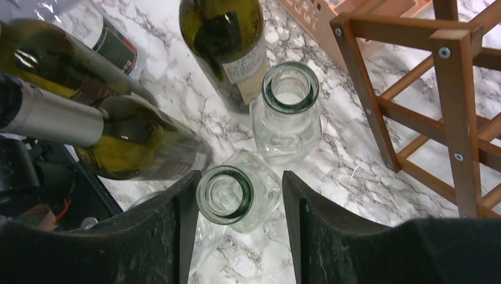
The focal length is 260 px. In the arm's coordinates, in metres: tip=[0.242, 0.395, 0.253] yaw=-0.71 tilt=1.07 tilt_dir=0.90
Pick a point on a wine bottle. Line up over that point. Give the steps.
Wine bottle: pixel (46, 57)
Spot straight below the gripper: (242, 176)
Error right in the picture: about -0.183 m
Error up in the picture: about 0.110 m
Picture right, in the arm's axes = (cos(yaw), sin(yaw)) = (cos(-0.71), sin(-0.71)) = (0.758, -0.652)
Picture up, in the arm's axes = (-sin(yaw), cos(yaw)) = (0.652, 0.758)
Move = error right * picture right + error up * picture up = -0.183 * (0.758, -0.652) + 0.110 * (0.652, 0.758) = (-0.067, 0.203) m
Goal = tip + move = (0.242, 0.395) + (-0.067, 0.203) = (0.175, 0.598) m
Length of the move = sqrt((-0.067)^2 + 0.203^2) = 0.214 m
Lined up already (within 0.02 m)? 0.214 >= 0.02, so no
